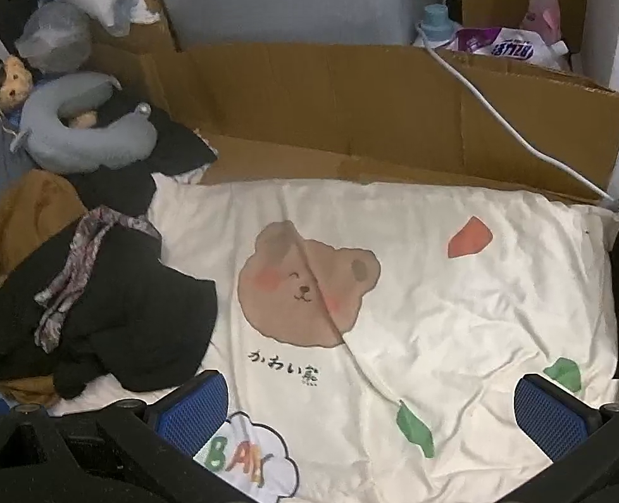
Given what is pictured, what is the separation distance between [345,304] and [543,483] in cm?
58.5

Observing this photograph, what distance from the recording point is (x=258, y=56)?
755mm

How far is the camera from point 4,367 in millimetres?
597

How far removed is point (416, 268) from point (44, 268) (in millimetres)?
570

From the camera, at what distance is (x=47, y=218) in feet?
2.41

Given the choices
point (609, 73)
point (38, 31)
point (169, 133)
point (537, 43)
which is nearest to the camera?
point (609, 73)

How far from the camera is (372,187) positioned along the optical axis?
76.5cm

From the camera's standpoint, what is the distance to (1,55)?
743 mm

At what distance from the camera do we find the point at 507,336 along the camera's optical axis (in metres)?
0.56

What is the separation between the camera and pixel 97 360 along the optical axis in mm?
623

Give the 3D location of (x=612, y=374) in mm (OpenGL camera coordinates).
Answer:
(368, -152, -479)

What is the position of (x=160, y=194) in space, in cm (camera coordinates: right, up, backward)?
(-26.8, 10.2, -81.0)

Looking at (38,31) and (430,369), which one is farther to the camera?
(38,31)

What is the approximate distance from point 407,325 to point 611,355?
0.27 metres

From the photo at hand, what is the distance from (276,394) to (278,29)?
1.816ft

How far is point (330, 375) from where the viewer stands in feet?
1.87

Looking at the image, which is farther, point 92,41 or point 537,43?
point 92,41

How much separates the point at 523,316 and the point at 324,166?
0.44 meters

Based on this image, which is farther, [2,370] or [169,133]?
[169,133]

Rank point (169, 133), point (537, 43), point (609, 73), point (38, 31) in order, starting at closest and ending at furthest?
point (609, 73)
point (537, 43)
point (38, 31)
point (169, 133)

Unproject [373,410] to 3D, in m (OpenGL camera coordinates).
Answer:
(0.071, -0.183, -0.519)

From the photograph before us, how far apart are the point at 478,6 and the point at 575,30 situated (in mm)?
181

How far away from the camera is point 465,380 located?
0.53 metres
